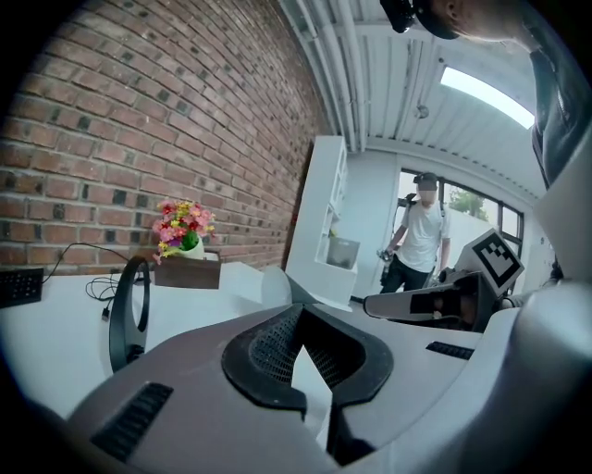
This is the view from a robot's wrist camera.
the surface at <310, 205> z-depth: 117.4 centimeters.
the surface at <303, 214> distance to camera: 119.1 centimeters.
nearest to cam (the surface at <262, 221>|the surface at <291, 188>): The surface at <262, 221>.
the surface at <272, 213> depth estimate: 97.7 centimeters.
